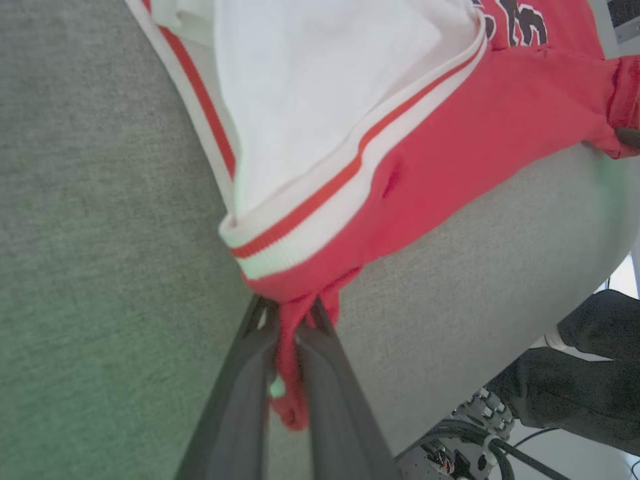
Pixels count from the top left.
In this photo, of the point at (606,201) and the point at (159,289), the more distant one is the point at (606,201).
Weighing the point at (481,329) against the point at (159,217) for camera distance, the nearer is the point at (159,217).
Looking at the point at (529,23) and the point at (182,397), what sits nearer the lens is the point at (182,397).
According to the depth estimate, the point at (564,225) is 24.9 centimeters from the camera.
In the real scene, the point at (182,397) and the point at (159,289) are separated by 3.7 centimeters, point to point.
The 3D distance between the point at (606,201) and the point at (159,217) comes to 36.2 centimeters.
